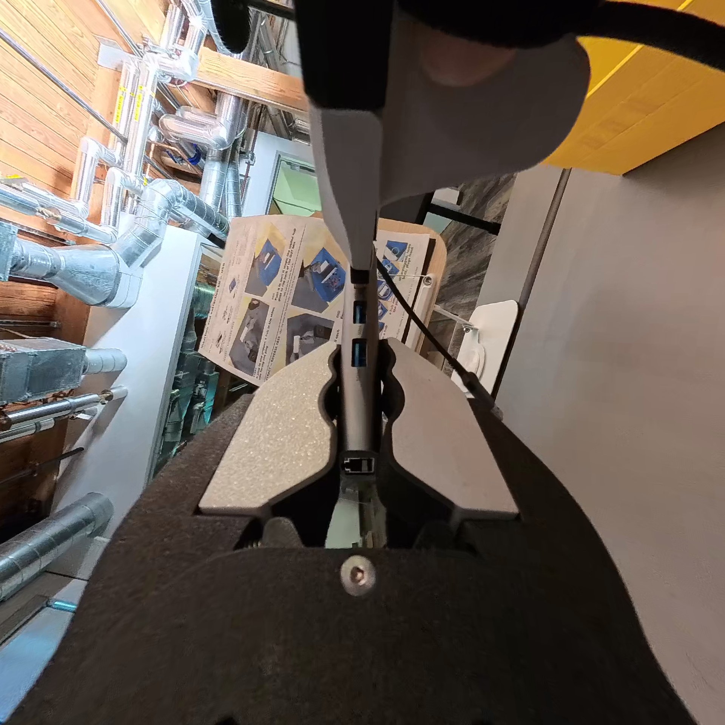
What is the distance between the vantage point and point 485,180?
10.105 feet

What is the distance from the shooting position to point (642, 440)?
216 mm

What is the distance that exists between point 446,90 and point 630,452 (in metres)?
0.268

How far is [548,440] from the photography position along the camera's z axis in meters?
0.304

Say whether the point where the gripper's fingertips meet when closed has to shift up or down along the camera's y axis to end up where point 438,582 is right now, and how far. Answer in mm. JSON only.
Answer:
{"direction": "down", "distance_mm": 44}

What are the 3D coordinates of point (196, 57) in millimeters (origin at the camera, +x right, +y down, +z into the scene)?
(-1236, -2276, 2271)

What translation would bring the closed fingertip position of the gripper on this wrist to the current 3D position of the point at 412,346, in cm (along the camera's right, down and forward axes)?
(6.8, -1.2, 26.0)

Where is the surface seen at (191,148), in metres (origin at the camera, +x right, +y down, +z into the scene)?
(-1.725, -2.151, 3.064)

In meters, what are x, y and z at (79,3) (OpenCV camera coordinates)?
(-1.954, -2.480, 2.100)

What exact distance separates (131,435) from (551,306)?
337.4 cm

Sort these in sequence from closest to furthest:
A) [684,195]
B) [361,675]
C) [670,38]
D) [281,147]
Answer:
[361,675]
[670,38]
[684,195]
[281,147]

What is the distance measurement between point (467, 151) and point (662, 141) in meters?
0.310

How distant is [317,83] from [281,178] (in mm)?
5042

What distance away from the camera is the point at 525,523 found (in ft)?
0.201

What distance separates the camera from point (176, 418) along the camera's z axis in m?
3.548

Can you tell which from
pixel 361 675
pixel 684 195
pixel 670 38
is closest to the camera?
pixel 361 675

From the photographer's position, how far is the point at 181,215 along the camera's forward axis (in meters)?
2.892

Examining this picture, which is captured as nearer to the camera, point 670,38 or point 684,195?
point 670,38

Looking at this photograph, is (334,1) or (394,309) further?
(394,309)

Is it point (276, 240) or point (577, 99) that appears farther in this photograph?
point (276, 240)

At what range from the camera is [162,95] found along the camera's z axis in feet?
8.987

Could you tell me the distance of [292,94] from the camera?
2505 millimetres

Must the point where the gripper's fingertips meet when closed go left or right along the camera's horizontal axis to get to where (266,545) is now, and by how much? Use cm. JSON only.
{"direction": "left", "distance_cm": 1.7}

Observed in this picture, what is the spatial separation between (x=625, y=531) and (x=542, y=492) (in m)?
0.220

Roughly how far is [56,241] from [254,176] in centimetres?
218.7

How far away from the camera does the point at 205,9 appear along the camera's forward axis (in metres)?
2.211

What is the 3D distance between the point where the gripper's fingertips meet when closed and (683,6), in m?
0.236
